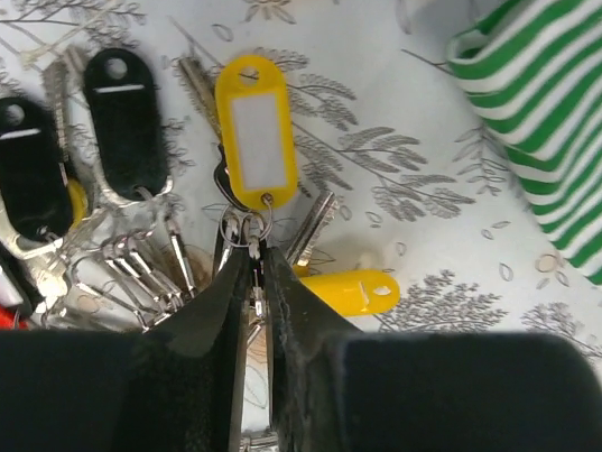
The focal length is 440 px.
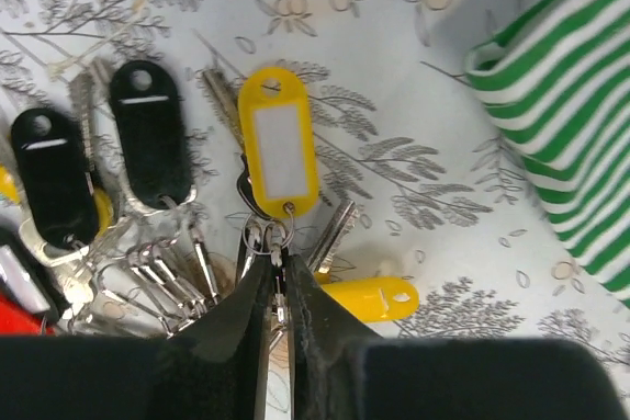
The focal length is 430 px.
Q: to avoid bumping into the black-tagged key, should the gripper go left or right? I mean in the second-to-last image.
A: right
